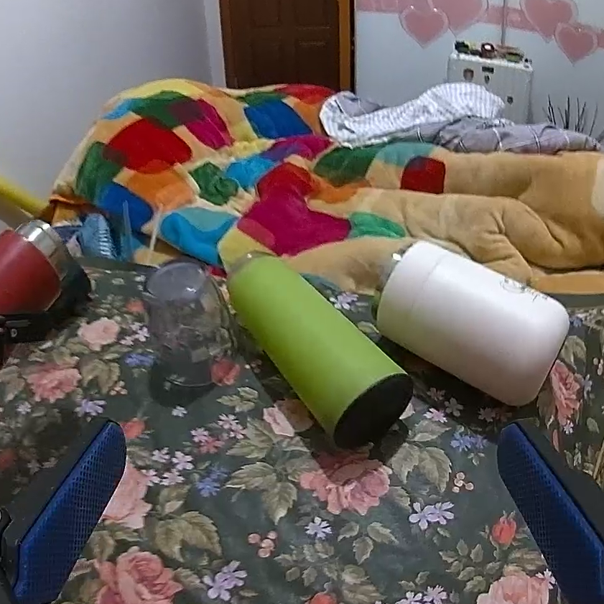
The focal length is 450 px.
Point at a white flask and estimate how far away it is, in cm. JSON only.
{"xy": [466, 319], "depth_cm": 29.0}
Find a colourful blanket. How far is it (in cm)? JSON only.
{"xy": [215, 173], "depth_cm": 85.6}
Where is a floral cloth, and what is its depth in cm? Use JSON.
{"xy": [263, 578], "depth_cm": 23.3}
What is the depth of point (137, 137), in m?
0.81
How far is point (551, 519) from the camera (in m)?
0.08
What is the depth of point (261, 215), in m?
0.67
